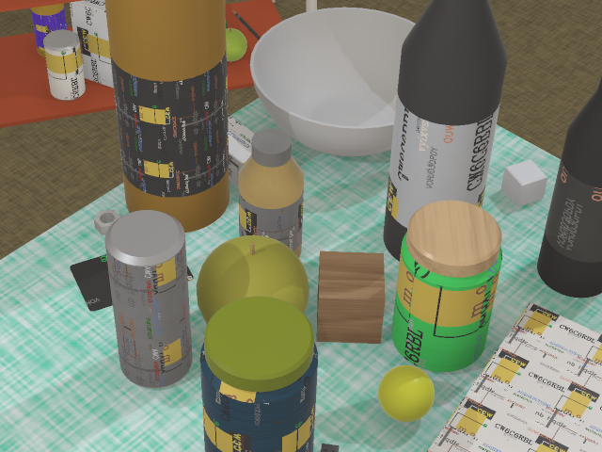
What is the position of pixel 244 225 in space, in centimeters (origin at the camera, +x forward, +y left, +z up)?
(94.1, 4.5, 0.0)

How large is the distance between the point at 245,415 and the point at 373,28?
51.0 cm

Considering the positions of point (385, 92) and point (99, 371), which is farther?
point (385, 92)

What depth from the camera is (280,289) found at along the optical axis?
857 mm

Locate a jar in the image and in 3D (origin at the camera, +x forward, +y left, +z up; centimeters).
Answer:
(446, 285), at (82.0, -9.9, -4.1)

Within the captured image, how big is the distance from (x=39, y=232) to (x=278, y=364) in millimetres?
1409

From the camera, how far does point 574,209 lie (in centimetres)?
89.2

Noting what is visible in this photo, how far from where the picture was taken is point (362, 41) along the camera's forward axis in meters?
1.123

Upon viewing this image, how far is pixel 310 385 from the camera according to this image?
722 millimetres

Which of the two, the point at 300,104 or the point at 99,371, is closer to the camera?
the point at 99,371

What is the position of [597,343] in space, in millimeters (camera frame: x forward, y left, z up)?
(878, -217, -86)

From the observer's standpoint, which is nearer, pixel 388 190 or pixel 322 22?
pixel 388 190

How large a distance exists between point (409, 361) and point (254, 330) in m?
0.205

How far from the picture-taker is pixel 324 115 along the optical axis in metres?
1.100

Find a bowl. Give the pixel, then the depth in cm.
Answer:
(333, 77), 112.6 cm

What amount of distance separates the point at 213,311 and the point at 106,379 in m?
0.094

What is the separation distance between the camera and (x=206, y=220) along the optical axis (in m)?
0.992

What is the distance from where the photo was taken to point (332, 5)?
255.8 centimetres

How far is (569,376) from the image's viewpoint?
855 millimetres
